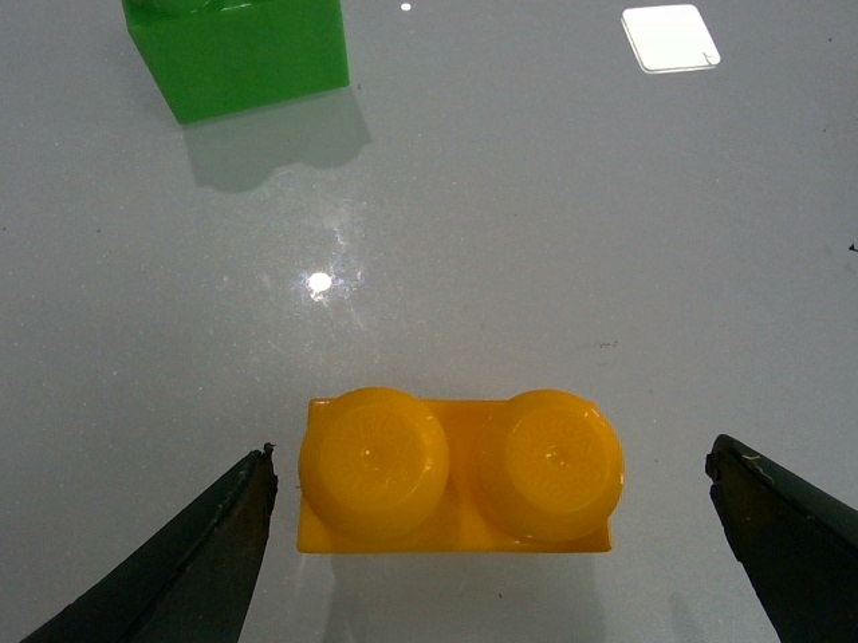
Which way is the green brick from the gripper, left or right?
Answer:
left
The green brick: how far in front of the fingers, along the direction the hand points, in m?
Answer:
0.114
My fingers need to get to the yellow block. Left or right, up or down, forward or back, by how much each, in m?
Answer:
left: 0.003 / down: 0.006 / back: 0.002
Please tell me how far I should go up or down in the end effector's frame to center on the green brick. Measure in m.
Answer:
up: 0.060
